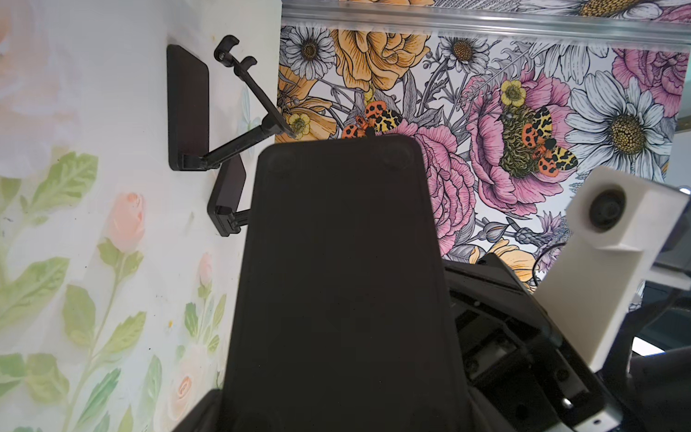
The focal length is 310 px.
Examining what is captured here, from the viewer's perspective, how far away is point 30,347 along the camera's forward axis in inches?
7.46

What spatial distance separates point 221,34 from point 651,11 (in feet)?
2.815

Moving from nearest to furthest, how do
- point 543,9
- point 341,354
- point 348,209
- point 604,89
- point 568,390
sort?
point 341,354, point 348,209, point 568,390, point 543,9, point 604,89

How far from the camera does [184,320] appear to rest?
14.50 inches

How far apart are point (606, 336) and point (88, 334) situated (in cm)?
33.5

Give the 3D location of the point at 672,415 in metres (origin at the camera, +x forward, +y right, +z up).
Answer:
(0.158, 0.171, -0.098)

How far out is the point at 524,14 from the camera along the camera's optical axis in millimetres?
706

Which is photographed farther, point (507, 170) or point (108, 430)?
point (507, 170)

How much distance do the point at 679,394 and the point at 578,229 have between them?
0.312ft

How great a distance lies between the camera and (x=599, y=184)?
0.519 ft

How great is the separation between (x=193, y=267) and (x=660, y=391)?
0.420 metres

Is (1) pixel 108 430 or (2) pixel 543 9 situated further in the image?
(2) pixel 543 9

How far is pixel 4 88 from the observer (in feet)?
0.554

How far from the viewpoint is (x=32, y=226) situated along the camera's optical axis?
0.186 meters

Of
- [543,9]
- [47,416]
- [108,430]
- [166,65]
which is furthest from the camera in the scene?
[543,9]

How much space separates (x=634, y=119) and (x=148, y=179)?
1.015 metres

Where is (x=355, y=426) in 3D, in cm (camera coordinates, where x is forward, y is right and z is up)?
(8.5, 0.3, -5.5)

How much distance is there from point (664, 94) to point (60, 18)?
1105 millimetres

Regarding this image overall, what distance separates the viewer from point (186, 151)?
1.112 feet

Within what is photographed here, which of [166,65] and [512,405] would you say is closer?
[512,405]

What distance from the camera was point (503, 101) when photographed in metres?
0.757

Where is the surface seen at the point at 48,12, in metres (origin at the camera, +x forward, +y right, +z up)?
(0.191, -0.177, 0.113)

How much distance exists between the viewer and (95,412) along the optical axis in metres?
0.242
